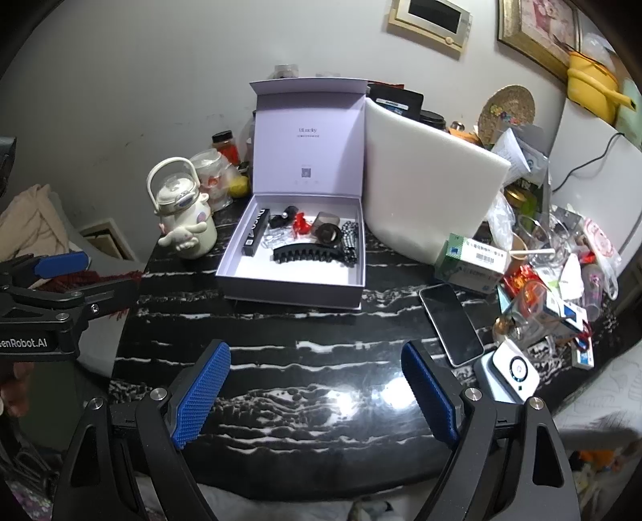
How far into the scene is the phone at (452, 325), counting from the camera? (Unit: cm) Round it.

35 centimetres.

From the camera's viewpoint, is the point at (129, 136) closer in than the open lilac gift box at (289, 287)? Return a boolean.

False

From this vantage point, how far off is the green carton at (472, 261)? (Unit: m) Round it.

0.34 metres.

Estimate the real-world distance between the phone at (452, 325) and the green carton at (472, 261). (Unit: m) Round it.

0.11 metres.

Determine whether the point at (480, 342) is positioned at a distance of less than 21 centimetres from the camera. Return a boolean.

False

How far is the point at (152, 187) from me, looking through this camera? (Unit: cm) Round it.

68 centimetres.

